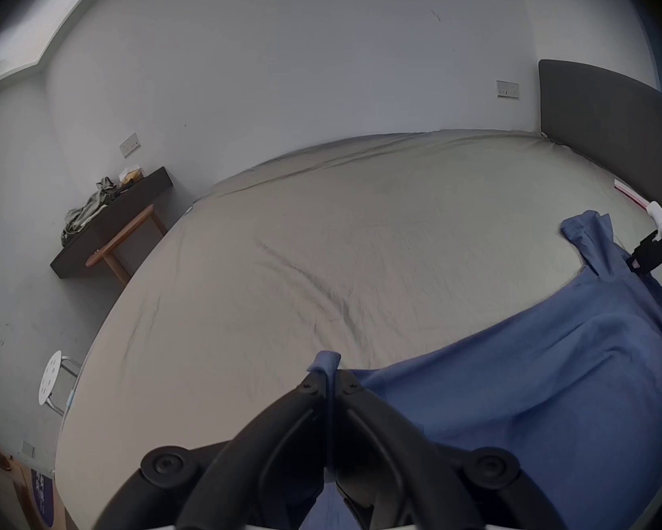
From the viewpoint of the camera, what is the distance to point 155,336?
33.9 centimetres

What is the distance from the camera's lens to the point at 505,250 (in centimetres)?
30.1

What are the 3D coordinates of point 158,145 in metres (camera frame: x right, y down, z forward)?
(-0.996, -0.706, 0.957)

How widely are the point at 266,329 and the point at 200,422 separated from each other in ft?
0.52

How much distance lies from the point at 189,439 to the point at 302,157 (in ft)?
3.48

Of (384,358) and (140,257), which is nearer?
(384,358)

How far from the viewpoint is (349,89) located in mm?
873

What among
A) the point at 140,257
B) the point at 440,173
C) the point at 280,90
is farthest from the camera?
the point at 140,257

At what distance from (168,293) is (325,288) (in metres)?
0.38

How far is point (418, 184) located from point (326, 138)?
0.71 m

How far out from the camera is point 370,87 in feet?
2.83

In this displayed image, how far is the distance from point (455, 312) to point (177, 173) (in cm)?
148.5

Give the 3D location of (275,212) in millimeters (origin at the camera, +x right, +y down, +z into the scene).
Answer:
(-146, -139, 584)

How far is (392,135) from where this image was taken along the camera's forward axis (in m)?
0.97

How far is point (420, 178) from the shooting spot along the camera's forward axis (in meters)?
0.55

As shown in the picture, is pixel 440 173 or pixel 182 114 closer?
pixel 440 173

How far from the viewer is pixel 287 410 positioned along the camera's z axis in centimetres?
7.1

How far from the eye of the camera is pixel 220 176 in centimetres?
113.5

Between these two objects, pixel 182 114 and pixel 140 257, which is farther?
pixel 140 257

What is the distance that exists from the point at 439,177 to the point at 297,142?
78.4 cm

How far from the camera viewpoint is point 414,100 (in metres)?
0.89

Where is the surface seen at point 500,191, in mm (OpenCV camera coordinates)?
(408, -183, 435)

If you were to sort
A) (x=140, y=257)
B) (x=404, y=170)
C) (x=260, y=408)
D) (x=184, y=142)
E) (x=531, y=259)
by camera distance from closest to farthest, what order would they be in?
1. (x=260, y=408)
2. (x=531, y=259)
3. (x=404, y=170)
4. (x=184, y=142)
5. (x=140, y=257)
